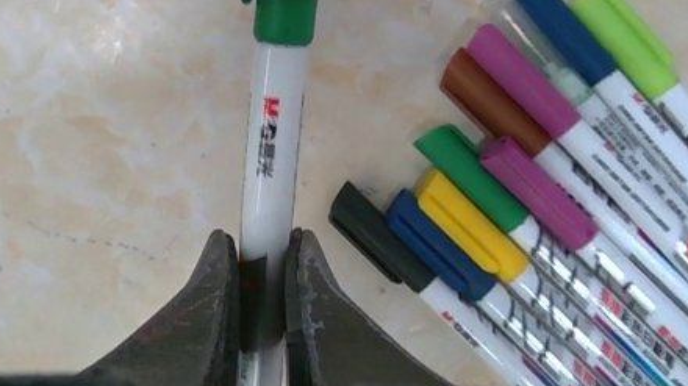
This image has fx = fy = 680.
Looking at this frame, should the TCP go left to align with the green cap @ x=640, y=53?
No
Relative to where the hand is now, is the pen @ x=612, y=19 left or right? Tell me briefly.
Going by the photo, right.
For this image, determine the depth of the green cap @ x=640, y=53. Answer in a sentence.
It's roughly 21.1 cm from the lens.
What forward advance puts the fingertips level with the pen @ x=612, y=19? Tell me briefly.
Estimated 8.9 cm.
